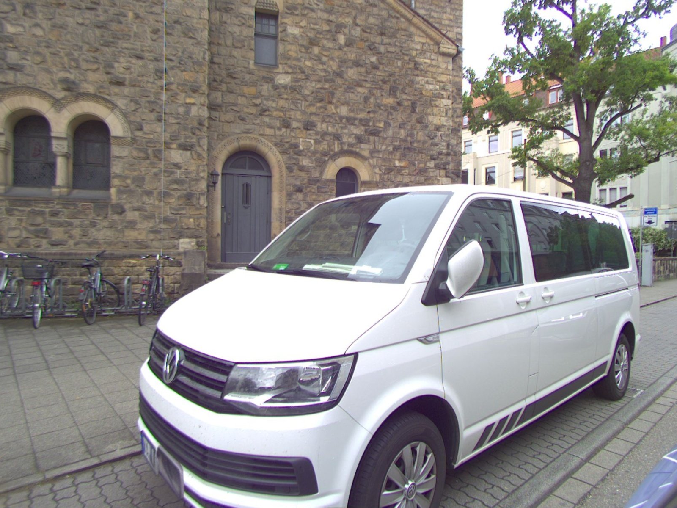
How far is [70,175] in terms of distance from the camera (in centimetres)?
853

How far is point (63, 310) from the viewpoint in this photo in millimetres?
7605

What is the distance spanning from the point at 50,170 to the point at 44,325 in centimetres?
333

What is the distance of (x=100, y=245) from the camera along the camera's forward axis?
8.42 m

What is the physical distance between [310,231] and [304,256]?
35cm

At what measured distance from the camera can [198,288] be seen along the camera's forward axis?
2.80 metres

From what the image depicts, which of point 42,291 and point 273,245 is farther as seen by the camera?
point 42,291

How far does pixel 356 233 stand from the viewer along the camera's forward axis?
13.5ft

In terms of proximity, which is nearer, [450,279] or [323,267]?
[323,267]

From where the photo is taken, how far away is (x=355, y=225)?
13.4ft

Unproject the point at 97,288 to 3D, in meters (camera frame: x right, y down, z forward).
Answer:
(-4.41, 0.61, 7.70)

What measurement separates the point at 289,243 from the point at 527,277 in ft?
6.05

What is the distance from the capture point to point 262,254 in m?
3.32

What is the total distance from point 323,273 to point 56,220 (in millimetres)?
7987

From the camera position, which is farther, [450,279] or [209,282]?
[450,279]

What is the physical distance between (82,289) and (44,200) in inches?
102

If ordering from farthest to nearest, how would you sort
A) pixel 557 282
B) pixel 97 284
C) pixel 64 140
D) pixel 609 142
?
pixel 609 142, pixel 64 140, pixel 97 284, pixel 557 282

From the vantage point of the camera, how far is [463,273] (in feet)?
9.26

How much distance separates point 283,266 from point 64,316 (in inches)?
256

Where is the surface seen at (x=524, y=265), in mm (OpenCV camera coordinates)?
(1280, 77, 2882)

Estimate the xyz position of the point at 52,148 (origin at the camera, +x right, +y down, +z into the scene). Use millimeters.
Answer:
(-5602, -1979, 8213)

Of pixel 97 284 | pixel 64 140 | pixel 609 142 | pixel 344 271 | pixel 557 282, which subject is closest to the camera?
pixel 344 271

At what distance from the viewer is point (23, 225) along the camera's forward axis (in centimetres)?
806
